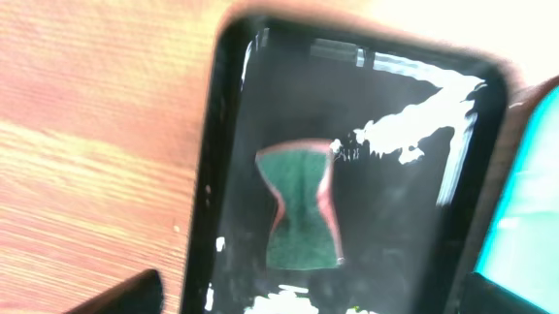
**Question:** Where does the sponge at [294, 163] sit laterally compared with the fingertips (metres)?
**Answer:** left by 0.011 m

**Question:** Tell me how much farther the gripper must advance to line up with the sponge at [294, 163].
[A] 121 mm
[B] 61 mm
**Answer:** A

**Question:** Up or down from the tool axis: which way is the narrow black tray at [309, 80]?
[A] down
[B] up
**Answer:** B

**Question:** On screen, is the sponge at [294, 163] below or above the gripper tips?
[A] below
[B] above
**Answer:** B

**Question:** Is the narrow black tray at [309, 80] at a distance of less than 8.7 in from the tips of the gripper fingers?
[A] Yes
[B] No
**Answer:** A

